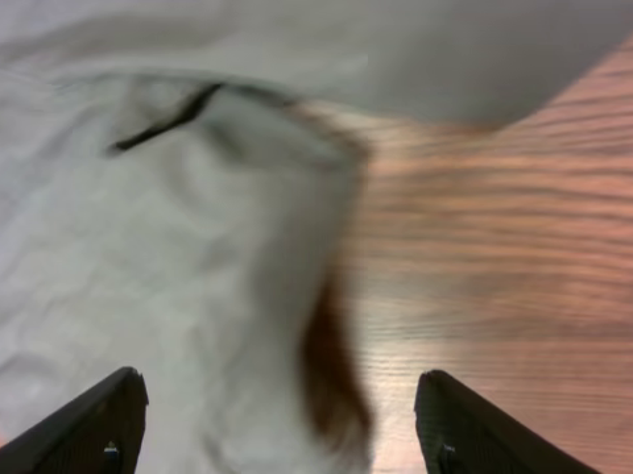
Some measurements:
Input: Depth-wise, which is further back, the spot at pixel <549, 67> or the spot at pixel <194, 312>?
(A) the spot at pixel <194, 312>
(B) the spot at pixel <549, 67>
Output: (A)
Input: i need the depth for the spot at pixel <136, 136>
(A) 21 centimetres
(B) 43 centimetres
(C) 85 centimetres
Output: (A)
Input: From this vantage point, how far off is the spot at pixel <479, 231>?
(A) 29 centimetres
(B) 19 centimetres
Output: (B)
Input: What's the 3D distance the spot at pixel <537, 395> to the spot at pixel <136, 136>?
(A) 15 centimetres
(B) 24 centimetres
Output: (B)
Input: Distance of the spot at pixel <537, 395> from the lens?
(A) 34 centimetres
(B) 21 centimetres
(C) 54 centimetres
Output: (B)
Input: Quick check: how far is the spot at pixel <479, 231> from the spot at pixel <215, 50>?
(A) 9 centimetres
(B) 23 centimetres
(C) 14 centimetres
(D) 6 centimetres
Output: (C)
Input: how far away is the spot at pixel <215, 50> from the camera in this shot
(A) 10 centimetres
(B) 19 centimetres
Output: (B)
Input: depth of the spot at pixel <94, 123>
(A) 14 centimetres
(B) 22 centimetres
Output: (B)
